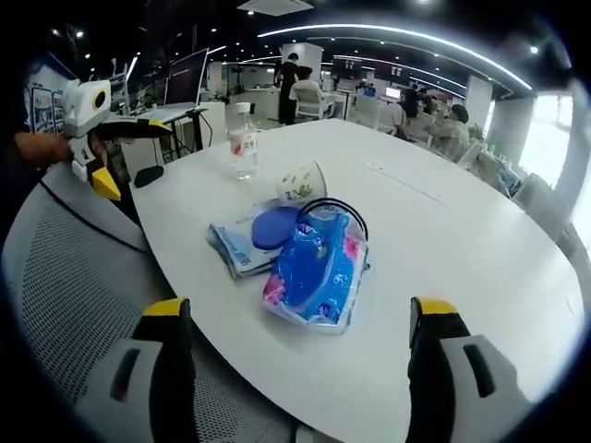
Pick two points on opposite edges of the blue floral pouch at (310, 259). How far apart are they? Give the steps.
True size ≈ 10.3 cm
Edges: (282, 249), (360, 278)
Apparent size = √((360 - 282)² + (278 - 249)²) = 83 px
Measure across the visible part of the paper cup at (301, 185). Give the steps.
True size ≈ 8.3 cm
Edges: (277, 194), (323, 177)
Apparent size = √((323 - 277)² + (194 - 177)²) = 49 px
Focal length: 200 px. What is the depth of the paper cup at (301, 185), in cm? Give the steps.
Distance from the camera = focal length · true size / apparent size = 200 · 8.3 / 49 = 33.9 cm
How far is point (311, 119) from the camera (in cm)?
280.3
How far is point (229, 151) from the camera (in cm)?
57.8
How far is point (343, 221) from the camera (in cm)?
22.6
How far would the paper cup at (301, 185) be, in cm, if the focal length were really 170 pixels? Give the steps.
Distance from the camera = focal length · true size / apparent size = 170 · 8.3 / 49 = 28.8 cm
